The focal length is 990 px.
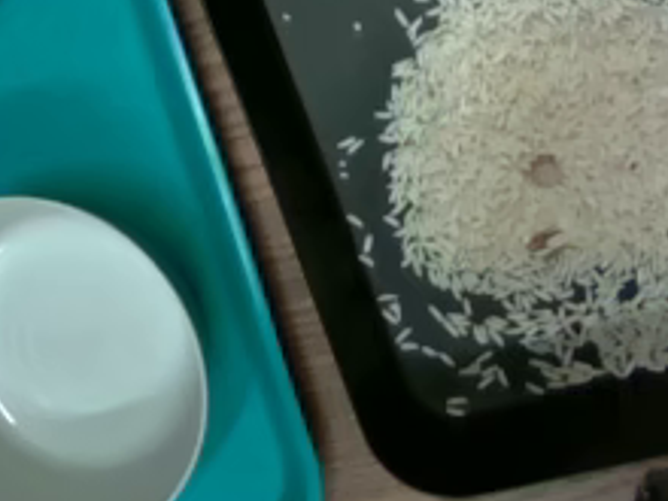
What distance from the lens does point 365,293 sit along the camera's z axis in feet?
1.107

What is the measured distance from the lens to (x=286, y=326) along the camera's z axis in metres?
0.346

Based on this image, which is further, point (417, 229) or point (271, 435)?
point (271, 435)

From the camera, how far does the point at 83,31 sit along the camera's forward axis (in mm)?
331

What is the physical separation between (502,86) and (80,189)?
14.7 cm

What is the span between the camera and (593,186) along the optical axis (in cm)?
32.0

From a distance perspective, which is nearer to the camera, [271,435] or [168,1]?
[168,1]

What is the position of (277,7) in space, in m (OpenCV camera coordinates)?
(-0.019, -0.080, 0.321)

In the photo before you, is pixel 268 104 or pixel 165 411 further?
pixel 165 411

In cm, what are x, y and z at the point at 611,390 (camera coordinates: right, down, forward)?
(8.4, 4.3, 33.5)

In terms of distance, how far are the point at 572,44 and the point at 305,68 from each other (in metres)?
0.082

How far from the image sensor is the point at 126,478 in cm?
34.7

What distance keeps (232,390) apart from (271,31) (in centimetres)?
12.6

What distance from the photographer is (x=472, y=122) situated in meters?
0.321

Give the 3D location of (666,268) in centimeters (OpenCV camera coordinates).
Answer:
(9.8, 0.4, 32.3)

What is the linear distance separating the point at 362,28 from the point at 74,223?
0.119 metres

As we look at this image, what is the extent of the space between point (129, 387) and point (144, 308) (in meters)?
0.031

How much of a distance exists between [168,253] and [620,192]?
0.482 ft

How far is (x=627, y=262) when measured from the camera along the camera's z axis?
0.324m

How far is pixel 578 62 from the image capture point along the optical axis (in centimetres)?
31.3

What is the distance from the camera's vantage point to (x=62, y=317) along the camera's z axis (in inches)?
13.83
